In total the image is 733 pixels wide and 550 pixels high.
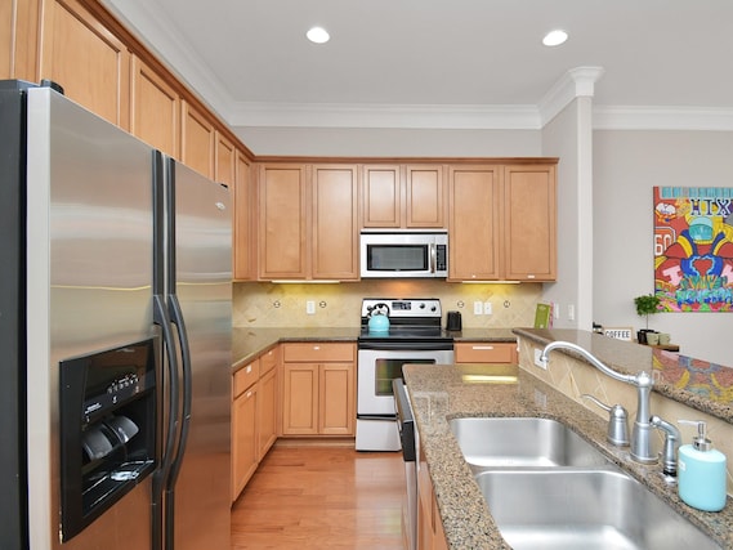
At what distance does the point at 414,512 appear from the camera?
4.65ft

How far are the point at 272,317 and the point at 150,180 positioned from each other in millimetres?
2663

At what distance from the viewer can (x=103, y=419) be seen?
0.99 metres

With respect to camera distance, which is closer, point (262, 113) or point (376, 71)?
point (376, 71)

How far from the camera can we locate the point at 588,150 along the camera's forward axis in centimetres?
293

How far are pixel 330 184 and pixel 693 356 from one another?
141 inches

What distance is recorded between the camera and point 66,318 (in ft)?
2.74

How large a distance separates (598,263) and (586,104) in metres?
1.39

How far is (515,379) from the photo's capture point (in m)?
1.68

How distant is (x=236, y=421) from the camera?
228 centimetres

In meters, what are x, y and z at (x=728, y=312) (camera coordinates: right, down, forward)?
(3.29, 0.34, 3.42)

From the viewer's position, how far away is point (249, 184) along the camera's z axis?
130 inches

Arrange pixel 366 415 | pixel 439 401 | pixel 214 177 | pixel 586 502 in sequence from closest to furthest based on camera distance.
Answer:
pixel 586 502, pixel 439 401, pixel 214 177, pixel 366 415

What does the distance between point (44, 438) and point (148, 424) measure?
0.32m

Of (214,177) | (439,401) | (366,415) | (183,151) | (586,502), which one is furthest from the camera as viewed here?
(366,415)

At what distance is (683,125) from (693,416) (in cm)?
381

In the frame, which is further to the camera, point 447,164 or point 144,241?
point 447,164

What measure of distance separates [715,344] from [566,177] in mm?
2128

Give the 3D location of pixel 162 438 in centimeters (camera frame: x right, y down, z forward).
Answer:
(-59, 47, 115)

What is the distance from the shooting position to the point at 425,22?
236cm

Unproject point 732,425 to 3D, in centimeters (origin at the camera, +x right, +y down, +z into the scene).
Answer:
(74, 30, 76)

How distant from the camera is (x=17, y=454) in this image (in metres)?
0.81

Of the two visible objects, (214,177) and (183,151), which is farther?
(214,177)
